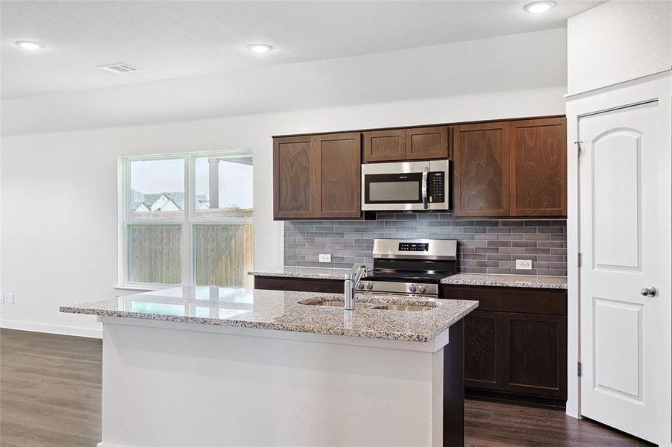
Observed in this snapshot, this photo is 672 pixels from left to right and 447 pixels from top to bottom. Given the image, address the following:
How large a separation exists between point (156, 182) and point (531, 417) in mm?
4520

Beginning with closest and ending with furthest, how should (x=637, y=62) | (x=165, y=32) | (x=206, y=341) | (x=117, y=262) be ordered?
(x=206, y=341)
(x=637, y=62)
(x=165, y=32)
(x=117, y=262)

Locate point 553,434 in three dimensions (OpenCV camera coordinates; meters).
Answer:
(1.33, 1.30, 3.53)

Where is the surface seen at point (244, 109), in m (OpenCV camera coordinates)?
(-0.91, -1.12, 5.67)

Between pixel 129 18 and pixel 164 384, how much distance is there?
2.40 m

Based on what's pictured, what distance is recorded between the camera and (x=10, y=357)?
555 centimetres

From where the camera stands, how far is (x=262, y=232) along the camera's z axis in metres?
5.72

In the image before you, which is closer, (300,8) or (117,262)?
(300,8)

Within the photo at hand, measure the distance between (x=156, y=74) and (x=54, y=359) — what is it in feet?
9.33

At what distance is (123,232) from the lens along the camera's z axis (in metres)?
6.51

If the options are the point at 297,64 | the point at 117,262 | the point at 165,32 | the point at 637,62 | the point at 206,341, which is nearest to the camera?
the point at 206,341

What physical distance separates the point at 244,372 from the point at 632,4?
3.04 m

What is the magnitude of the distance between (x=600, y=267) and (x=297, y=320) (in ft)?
7.26

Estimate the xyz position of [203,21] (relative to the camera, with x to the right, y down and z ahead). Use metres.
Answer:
(-0.89, -1.36, 3.85)

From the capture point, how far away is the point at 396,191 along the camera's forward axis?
477 centimetres

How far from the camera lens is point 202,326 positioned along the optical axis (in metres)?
2.81

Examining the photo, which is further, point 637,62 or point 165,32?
point 165,32

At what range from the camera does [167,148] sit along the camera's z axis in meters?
6.18

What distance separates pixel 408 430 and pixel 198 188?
14.2ft

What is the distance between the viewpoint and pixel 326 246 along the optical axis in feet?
17.9

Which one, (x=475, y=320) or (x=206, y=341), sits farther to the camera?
(x=475, y=320)

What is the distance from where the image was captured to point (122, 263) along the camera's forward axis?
257 inches

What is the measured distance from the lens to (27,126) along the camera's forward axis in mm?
6766
